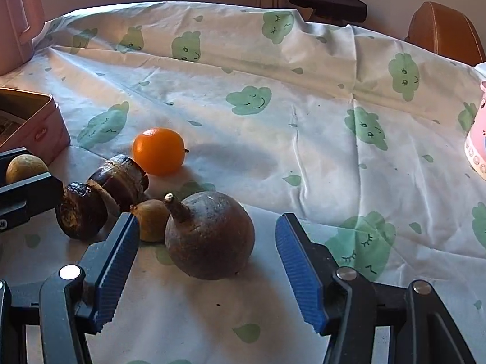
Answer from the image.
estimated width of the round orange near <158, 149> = 39 mm.
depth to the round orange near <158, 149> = 193 mm.
